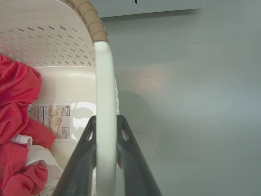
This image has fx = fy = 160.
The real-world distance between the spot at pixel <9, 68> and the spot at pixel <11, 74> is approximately 7 millimeters.
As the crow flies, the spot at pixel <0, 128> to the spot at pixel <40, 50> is 104 millimeters.
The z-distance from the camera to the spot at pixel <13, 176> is 151 millimeters.
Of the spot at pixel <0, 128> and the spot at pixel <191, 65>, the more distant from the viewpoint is the spot at pixel <191, 65>.
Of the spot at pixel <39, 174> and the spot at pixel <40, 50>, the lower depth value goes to the spot at pixel <39, 174>.
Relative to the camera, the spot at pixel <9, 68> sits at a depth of 184 millimeters.
